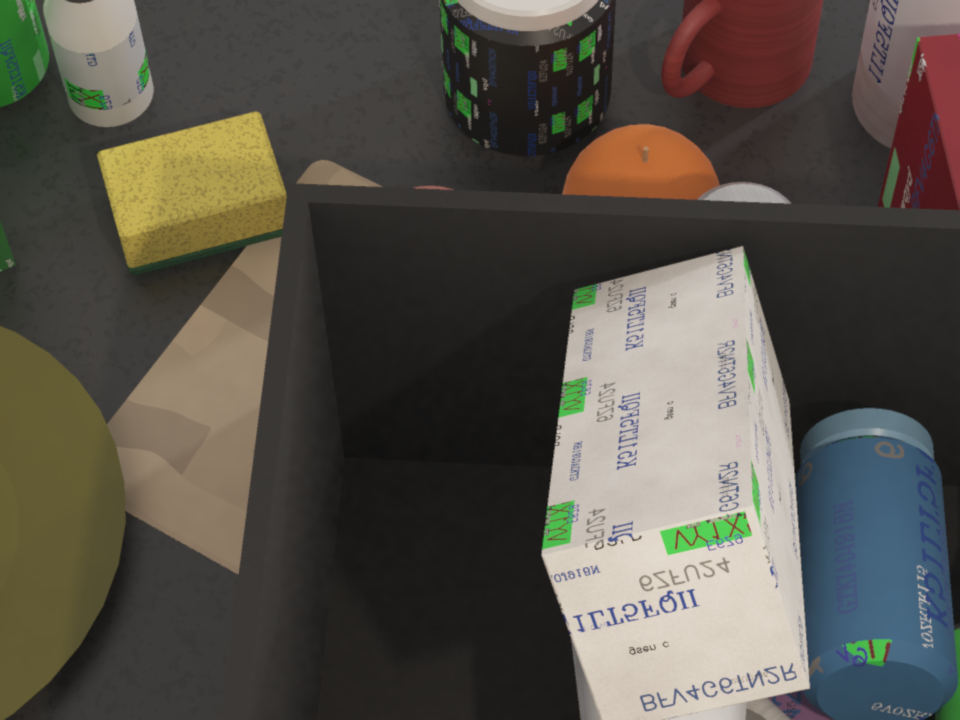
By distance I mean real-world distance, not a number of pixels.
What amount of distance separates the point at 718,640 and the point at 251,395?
1.414 feet

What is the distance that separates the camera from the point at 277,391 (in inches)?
34.53

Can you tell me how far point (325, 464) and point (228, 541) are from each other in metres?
0.089

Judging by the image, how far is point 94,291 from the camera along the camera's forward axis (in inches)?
45.84

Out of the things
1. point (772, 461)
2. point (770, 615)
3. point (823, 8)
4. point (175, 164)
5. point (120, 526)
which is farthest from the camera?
point (823, 8)

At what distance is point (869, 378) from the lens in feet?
3.327

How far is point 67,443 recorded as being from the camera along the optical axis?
3.623ft

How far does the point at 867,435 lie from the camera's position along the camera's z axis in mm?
973

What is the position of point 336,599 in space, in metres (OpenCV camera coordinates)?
(-0.067, 0.112, 1.070)

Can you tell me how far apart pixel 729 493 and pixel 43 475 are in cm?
46.2

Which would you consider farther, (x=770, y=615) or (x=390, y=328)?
(x=390, y=328)

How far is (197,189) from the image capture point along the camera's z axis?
1149 mm

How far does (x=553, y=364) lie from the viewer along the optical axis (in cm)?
102.0

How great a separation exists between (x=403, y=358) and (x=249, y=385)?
0.137 m

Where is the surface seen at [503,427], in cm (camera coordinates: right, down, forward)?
(1.1, 3.2, 107.3)

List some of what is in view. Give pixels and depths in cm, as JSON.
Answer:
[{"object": "jar", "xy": [874, 568], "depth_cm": 92.2}, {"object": "mug", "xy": [742, 50], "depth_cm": 117.7}]

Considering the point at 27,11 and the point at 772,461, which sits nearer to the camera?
the point at 772,461

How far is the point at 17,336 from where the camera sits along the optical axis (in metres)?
1.132
